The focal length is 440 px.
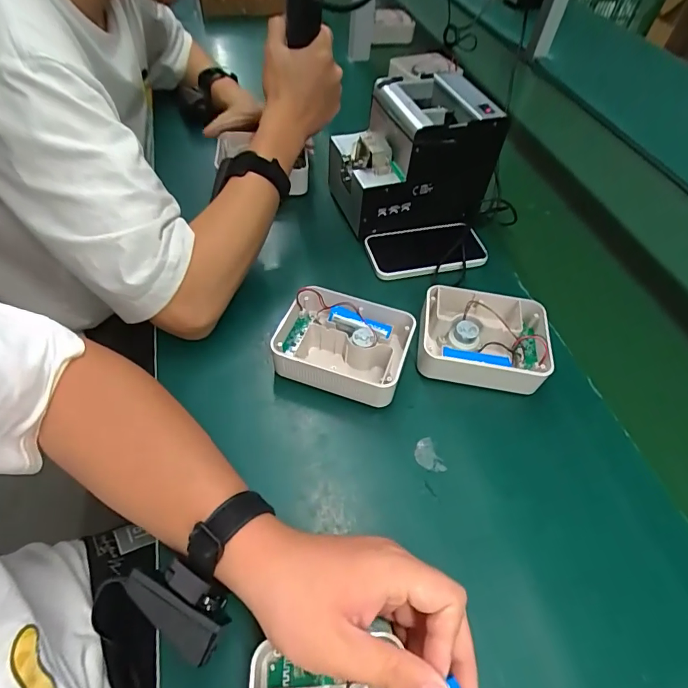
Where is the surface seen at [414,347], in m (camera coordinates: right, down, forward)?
(0.076, 0.004, 0.469)

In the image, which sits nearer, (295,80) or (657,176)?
(295,80)

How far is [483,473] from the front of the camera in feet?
1.291

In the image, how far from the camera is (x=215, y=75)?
690 millimetres

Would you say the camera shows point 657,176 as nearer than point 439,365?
No

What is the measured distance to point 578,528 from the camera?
1.200 ft

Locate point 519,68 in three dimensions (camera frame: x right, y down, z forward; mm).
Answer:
(416, -653, 1033)

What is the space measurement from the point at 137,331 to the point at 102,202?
0.849 ft

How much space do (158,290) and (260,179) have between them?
0.526 ft

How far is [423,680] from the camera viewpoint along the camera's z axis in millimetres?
247

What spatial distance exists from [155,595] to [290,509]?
11.7 centimetres

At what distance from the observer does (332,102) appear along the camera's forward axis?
20.73 inches

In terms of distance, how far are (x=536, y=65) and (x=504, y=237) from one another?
0.694 meters

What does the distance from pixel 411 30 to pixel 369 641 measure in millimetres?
1210

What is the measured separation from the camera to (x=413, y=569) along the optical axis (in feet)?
0.866

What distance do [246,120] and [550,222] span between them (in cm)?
46.6

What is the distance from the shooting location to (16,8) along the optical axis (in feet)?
1.091

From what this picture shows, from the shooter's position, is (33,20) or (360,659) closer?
(360,659)

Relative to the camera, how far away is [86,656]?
0.363m

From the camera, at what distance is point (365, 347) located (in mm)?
427

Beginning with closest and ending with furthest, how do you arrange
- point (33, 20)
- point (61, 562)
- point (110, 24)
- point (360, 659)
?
point (360, 659) → point (33, 20) → point (61, 562) → point (110, 24)

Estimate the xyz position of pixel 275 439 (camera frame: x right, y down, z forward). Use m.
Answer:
(-0.064, 0.090, 0.410)

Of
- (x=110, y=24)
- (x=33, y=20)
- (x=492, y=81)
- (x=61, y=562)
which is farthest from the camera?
(x=492, y=81)
